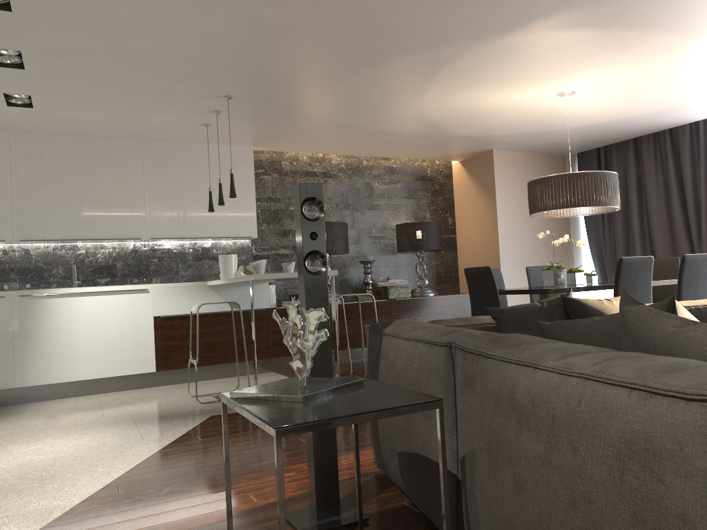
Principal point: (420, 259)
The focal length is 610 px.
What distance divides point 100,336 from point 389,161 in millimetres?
4054

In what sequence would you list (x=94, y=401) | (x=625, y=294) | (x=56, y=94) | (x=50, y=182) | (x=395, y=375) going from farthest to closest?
(x=50, y=182) → (x=94, y=401) → (x=56, y=94) → (x=395, y=375) → (x=625, y=294)

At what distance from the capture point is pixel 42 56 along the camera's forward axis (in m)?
4.00

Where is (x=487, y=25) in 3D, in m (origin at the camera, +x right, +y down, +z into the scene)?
(0.43, -1.51, 3.92)

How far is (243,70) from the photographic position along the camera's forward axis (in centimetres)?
448

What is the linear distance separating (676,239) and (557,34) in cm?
411

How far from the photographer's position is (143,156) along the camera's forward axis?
6.27 meters

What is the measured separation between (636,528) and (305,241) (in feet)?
5.11

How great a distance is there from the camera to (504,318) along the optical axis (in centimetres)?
278

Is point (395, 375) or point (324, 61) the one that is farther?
point (324, 61)

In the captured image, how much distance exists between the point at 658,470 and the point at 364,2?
3.17m

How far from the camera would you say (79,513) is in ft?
8.25

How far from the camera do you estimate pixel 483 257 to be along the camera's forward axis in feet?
26.2

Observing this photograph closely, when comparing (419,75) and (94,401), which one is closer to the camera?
(419,75)

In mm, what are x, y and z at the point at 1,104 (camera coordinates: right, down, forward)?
(-3388, -1249, 4909)

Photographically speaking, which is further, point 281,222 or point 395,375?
point 281,222

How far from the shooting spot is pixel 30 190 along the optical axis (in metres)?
5.76

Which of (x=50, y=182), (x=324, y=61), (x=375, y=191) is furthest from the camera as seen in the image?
(x=375, y=191)

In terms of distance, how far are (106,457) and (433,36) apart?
3.24m

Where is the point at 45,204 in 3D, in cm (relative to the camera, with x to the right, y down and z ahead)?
(-358, -52, 581)

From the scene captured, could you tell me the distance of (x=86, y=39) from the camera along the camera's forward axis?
3.79 m

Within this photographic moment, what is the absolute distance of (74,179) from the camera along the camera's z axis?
5.95m

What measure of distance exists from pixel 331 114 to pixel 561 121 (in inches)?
98.3
